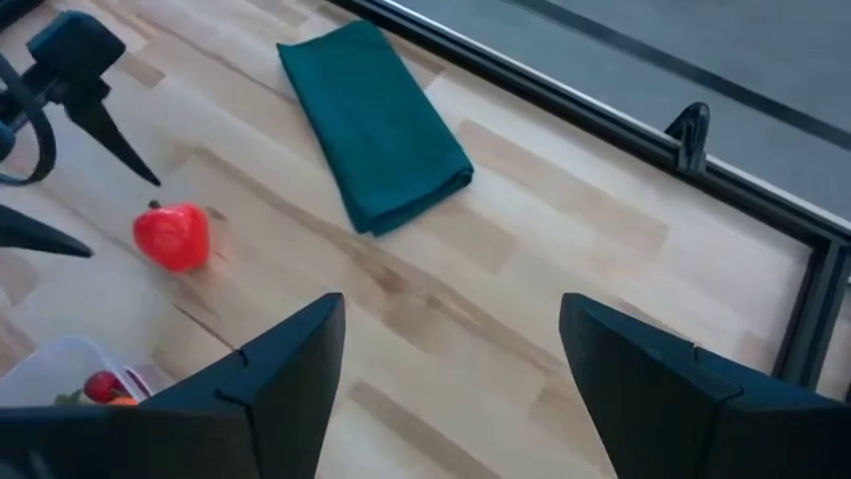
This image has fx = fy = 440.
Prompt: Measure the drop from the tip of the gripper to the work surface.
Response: 0.257 meters.

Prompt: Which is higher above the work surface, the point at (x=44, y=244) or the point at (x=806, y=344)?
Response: The point at (x=44, y=244).

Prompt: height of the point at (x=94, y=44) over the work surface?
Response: 0.176 meters.

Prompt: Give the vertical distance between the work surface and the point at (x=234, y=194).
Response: 0.000 meters.

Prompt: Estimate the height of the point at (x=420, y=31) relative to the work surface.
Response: 0.016 meters.

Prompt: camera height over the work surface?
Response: 0.365 meters.

